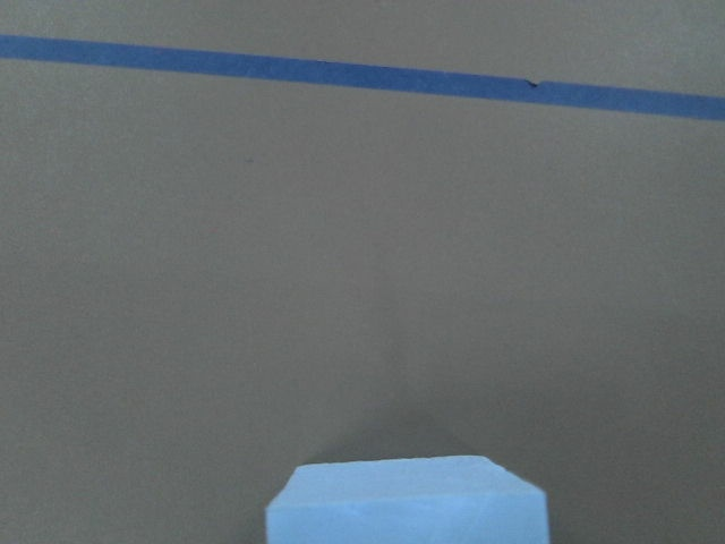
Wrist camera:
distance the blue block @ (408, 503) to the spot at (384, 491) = 0.010 metres
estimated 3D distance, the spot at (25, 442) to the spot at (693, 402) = 0.226 metres
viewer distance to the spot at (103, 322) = 0.182 metres
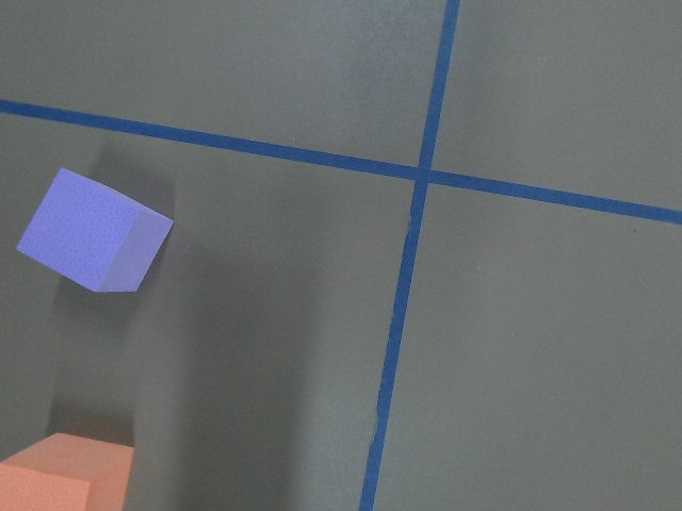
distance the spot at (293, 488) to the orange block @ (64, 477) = 0.155 metres
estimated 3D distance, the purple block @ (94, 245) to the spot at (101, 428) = 0.151 metres
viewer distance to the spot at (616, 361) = 0.369 metres
